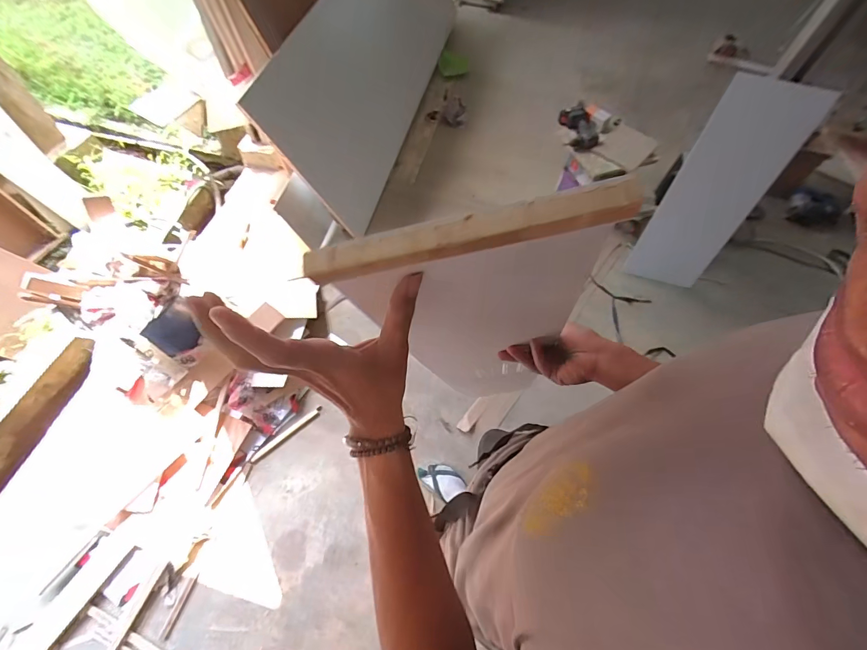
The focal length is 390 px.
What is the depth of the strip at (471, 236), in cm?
22.1
